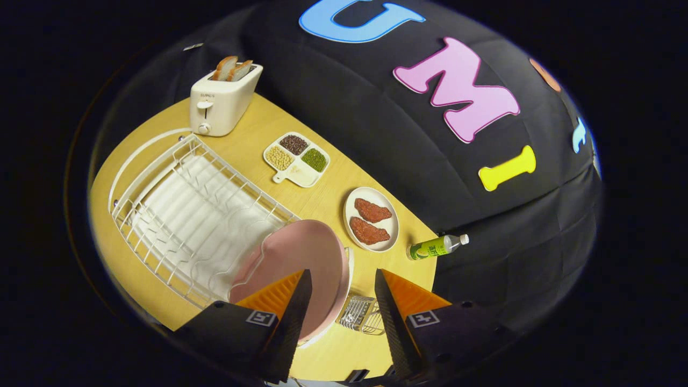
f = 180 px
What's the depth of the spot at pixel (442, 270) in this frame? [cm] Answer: 78
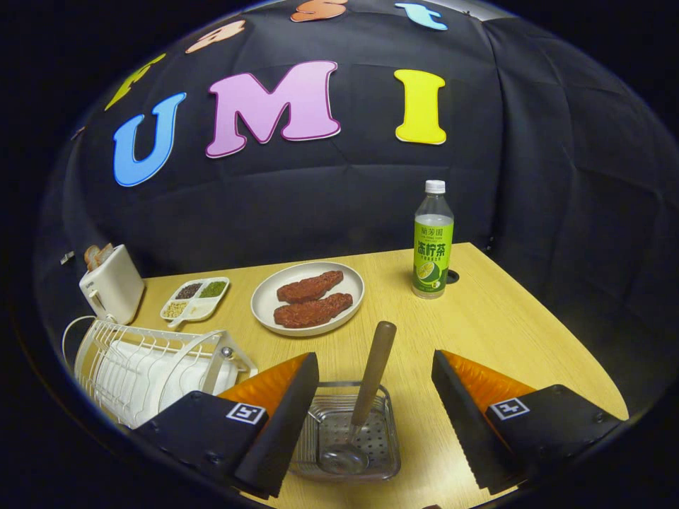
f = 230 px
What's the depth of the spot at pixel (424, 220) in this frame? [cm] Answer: 28
